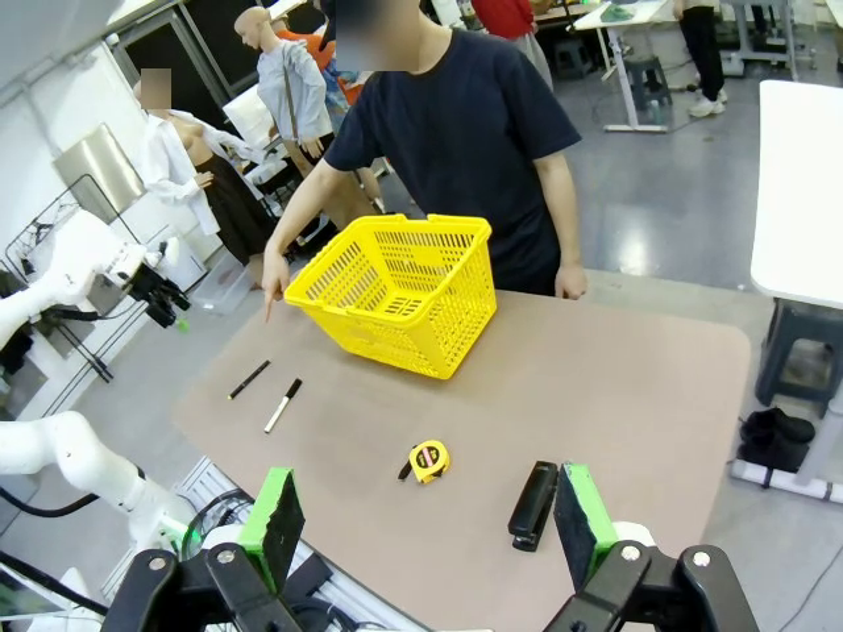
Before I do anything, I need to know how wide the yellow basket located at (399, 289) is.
roughly 0.372 metres
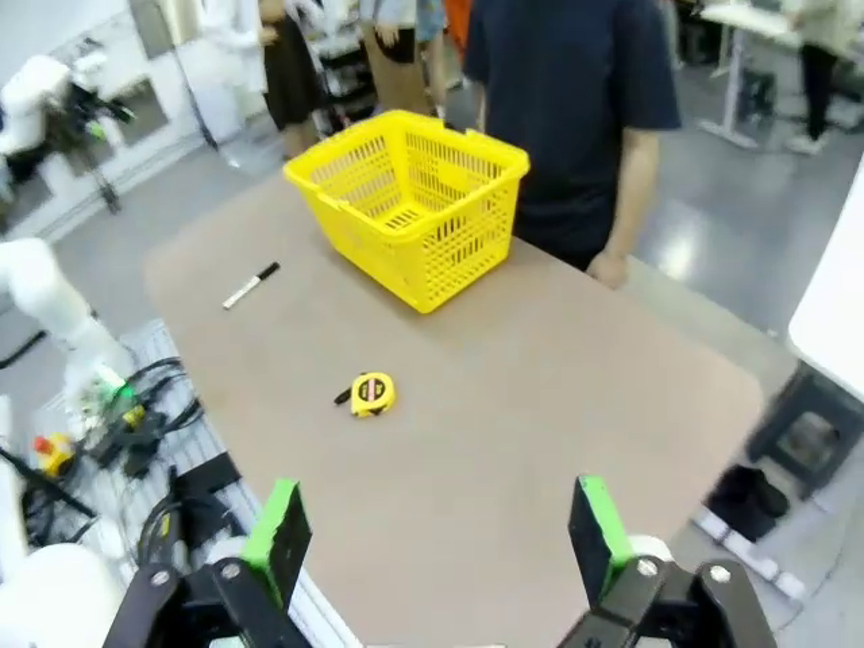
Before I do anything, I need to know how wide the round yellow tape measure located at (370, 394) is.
roughly 0.070 metres
